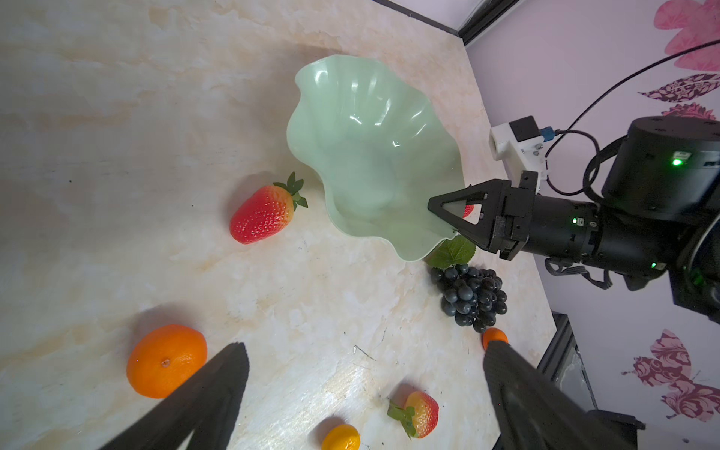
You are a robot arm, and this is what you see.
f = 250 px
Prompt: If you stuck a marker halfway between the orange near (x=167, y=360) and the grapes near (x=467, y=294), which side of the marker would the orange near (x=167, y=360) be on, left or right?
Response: left

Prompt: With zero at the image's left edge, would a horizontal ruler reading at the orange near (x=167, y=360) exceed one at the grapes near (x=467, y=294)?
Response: no

